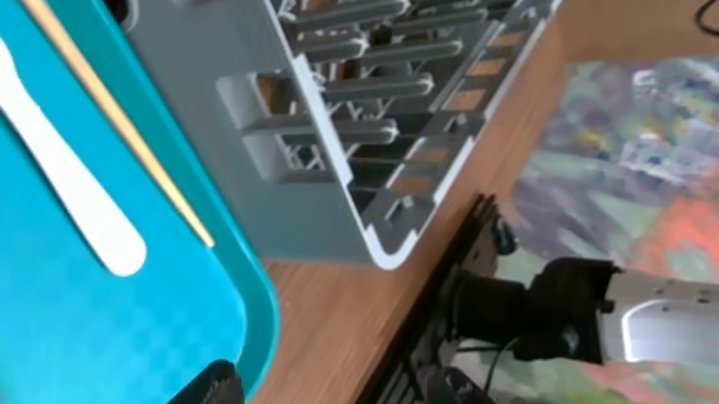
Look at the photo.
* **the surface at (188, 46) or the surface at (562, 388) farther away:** The surface at (562, 388).
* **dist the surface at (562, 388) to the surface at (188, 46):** 1461 millimeters.
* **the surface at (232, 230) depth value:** 313 millimeters.
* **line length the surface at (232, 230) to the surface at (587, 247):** 986 millimeters.
